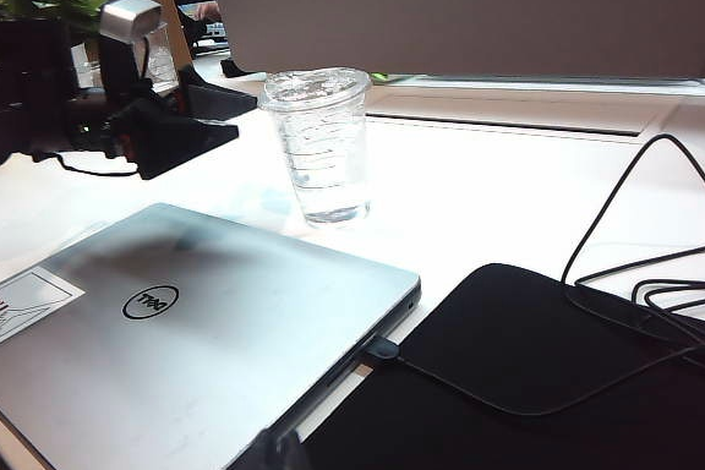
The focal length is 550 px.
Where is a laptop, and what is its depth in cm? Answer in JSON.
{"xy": [180, 333], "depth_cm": 36.1}
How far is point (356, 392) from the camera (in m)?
0.30
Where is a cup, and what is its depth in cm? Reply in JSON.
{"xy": [316, 107], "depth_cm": 43.0}
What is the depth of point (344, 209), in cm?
48.9
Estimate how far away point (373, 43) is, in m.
0.86
